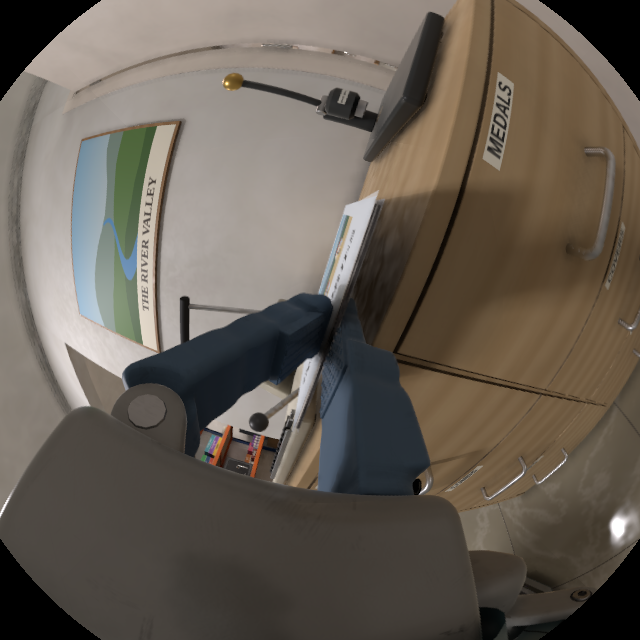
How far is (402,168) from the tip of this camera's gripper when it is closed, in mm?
173

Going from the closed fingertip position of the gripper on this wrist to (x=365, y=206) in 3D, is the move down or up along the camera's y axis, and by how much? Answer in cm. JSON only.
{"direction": "up", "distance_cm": 5.3}

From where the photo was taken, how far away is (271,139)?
1.513 feet

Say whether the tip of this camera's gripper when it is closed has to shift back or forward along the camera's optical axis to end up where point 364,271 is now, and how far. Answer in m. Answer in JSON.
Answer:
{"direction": "forward", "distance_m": 0.107}

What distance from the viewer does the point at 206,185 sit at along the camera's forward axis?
0.515 metres

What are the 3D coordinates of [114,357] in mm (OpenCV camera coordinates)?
(-1005, 183, 820)

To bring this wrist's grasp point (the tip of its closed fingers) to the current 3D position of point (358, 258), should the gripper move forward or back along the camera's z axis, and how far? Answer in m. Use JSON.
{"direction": "back", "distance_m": 0.050}

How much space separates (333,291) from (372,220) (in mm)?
62

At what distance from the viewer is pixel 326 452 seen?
0.070 metres

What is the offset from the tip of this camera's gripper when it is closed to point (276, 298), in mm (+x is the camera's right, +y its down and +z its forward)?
(-130, -59, 511)

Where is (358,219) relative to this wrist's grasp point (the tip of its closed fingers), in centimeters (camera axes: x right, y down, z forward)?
(1.4, -5.1, -3.0)

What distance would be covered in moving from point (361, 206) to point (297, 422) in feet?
0.447

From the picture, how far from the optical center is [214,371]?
6.2cm

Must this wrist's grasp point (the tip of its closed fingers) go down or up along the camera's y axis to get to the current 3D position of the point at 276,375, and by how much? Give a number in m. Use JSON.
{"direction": "down", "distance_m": 0.025}

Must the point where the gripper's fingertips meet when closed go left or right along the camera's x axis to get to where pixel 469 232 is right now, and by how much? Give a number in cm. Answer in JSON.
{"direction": "right", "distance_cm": 9.1}

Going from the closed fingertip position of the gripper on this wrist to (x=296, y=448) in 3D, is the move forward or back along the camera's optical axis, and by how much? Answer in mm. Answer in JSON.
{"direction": "forward", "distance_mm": 145}

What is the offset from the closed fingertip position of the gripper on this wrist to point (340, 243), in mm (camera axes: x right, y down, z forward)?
(11, -63, 46)

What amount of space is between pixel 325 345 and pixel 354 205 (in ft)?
0.356

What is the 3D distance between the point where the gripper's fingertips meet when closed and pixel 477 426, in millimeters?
224

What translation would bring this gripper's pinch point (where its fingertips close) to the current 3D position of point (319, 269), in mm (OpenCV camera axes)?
(-8, -133, 469)
